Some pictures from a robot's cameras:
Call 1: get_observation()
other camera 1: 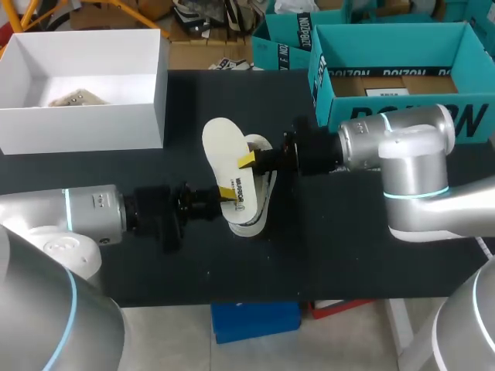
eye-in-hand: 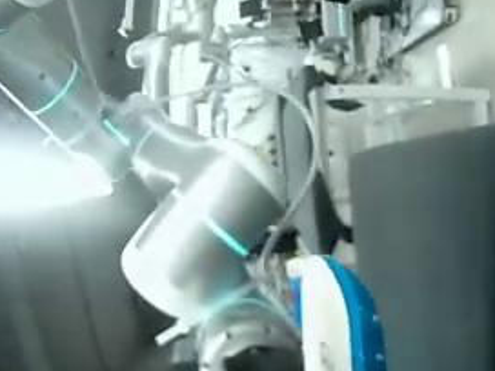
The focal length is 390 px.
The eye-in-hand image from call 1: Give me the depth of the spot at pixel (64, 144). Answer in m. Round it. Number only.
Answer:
0.58
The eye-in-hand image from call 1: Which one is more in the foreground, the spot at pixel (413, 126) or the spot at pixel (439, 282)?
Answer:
spot at pixel (439, 282)
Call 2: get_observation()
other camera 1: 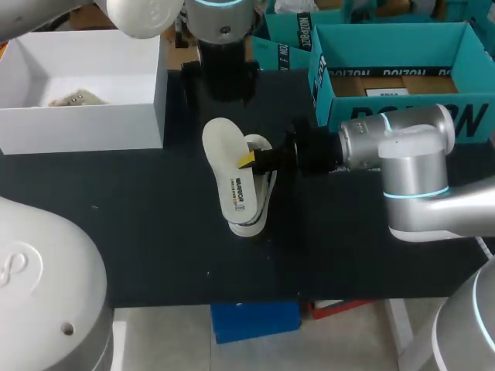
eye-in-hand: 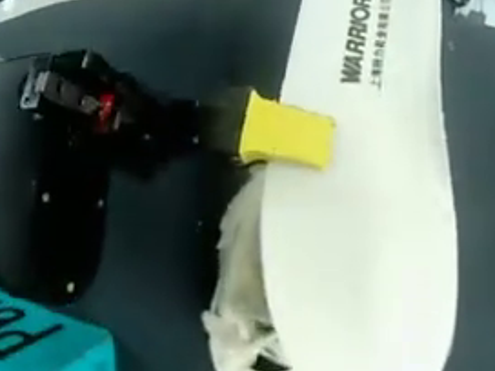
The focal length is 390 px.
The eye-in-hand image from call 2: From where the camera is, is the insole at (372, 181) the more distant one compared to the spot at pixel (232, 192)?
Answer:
no
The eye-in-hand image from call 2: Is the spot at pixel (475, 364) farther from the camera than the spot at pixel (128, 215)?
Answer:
no
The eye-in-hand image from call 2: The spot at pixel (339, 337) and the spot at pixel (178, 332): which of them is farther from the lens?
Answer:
spot at pixel (178, 332)
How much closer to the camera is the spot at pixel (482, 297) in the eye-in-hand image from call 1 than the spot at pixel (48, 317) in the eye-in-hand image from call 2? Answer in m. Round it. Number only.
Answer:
0.12
